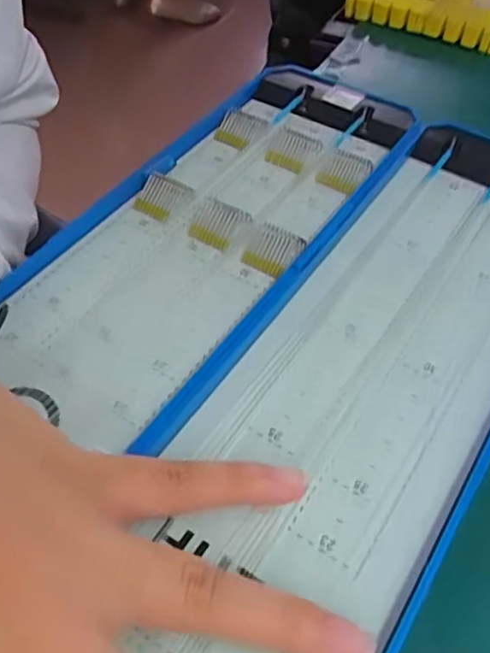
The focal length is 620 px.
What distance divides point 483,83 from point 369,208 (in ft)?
0.54

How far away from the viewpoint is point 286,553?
174 millimetres

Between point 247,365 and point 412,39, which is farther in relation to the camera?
point 412,39

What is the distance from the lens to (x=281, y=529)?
17.7 cm

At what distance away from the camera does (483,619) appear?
48.5cm

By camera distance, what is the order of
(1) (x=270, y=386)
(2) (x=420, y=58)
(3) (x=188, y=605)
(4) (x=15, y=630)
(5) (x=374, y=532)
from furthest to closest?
(2) (x=420, y=58) > (1) (x=270, y=386) > (5) (x=374, y=532) > (3) (x=188, y=605) > (4) (x=15, y=630)

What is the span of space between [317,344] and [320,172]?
91mm

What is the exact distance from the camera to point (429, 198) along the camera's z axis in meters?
0.26

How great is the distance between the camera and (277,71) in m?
0.31

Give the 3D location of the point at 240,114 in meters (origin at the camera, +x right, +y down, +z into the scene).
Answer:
(-0.002, -0.103, 0.296)

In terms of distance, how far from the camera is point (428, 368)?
0.684ft

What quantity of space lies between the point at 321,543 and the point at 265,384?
5.4 cm

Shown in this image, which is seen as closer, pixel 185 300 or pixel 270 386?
pixel 270 386

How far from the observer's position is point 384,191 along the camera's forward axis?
260 millimetres

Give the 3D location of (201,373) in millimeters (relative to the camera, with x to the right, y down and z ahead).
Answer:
(-14, 16, 207)

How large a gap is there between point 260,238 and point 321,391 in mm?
71

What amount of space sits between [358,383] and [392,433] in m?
0.02

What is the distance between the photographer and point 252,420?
7.76 inches

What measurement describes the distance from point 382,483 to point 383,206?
0.399 feet

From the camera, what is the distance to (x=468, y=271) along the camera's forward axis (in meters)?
0.23

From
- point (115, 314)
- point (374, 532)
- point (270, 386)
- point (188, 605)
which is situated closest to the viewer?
point (188, 605)

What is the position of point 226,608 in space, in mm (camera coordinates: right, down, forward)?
(-4, 68, 152)

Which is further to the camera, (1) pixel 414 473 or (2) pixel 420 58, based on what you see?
(2) pixel 420 58
